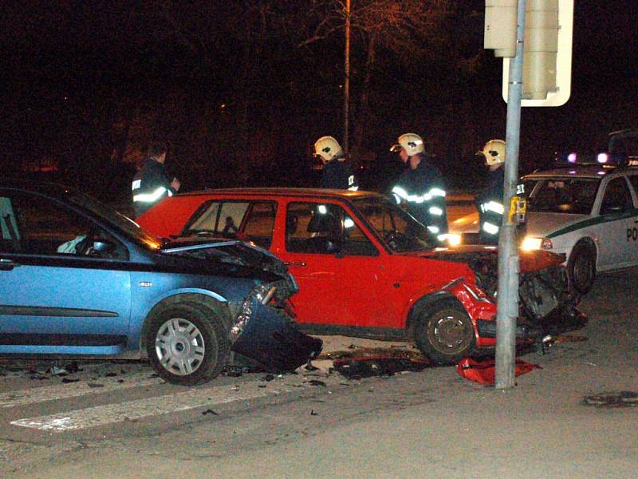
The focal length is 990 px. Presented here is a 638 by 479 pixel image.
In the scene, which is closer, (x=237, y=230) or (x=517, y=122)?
(x=517, y=122)

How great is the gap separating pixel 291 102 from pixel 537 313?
34.1m

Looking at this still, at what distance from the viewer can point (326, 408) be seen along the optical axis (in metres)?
7.16

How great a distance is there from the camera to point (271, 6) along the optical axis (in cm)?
3272

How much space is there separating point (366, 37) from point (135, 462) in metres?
30.5

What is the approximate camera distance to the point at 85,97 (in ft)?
116

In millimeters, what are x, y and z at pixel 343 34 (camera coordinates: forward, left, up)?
(36531, -894, 7522)

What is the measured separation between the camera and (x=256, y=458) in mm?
5832

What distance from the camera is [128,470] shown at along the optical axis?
220 inches

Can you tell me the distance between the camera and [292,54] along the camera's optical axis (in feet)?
118

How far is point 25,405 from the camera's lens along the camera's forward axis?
23.5 ft

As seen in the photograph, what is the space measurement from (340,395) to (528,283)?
2.37m

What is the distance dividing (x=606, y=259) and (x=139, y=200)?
6.23 meters

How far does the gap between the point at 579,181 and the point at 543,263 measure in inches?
196

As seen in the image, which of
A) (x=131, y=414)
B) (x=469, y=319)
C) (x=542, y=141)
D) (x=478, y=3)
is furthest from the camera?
(x=542, y=141)

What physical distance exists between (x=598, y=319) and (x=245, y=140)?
25.8 m

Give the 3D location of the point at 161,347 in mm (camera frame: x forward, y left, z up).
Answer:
(7828, 1241, -851)

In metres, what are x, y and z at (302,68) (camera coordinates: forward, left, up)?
(38.03, 0.63, 6.55)

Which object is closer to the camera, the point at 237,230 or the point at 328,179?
the point at 237,230

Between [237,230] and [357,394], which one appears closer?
[357,394]

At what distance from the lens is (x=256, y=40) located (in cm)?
3391

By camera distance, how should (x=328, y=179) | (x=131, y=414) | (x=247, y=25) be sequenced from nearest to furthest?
(x=131, y=414) < (x=328, y=179) < (x=247, y=25)

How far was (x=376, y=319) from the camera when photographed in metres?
8.91
